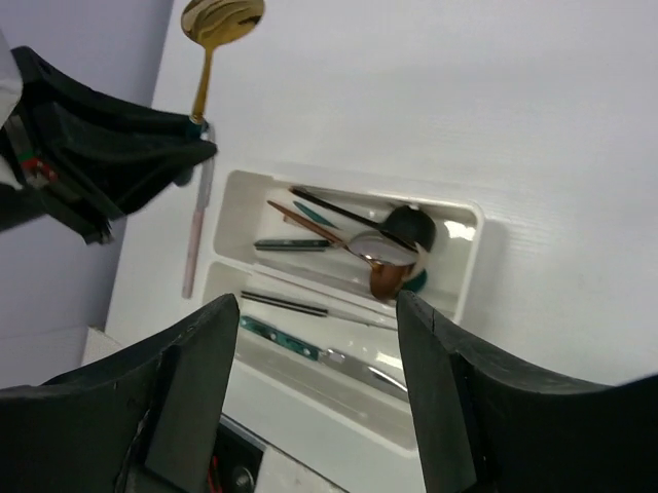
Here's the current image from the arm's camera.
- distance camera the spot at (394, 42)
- The depth is 40.2 centimeters.
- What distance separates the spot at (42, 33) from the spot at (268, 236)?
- It comes to 39.8 centimeters.
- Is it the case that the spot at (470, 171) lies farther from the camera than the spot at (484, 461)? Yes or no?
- Yes
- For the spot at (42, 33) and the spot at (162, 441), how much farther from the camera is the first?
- Approximately 42.8 centimeters.
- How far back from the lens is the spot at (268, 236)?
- Depth: 46.1 centimeters.
